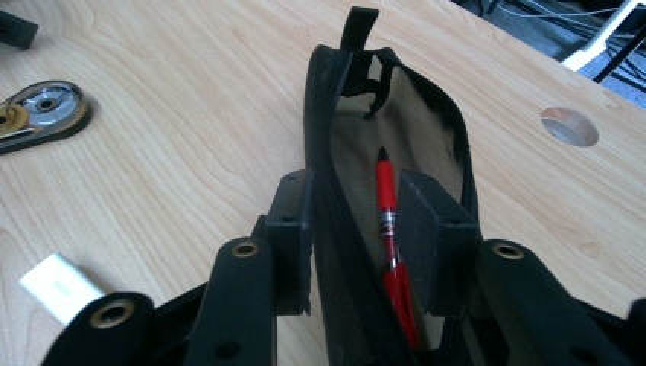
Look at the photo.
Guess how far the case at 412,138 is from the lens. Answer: Somewhere near 22.7 cm.
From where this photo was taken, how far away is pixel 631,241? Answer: Somewhere near 22.8 cm.
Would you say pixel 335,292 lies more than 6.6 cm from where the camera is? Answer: Yes
